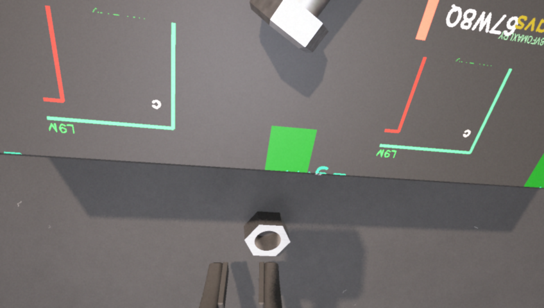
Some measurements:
The straight-line distance between the nut @ x=269, y=241 and the point at x=350, y=200 is 4.6 centimetres.
The distance separating the point at x=242, y=249 and the point at x=372, y=276 is roughly 8.2 centimetres.
The distance from the camera to the nut @ x=269, y=241 is 16.4 centimetres.
The point at x=372, y=276 sits 19.2 centimetres from the camera.
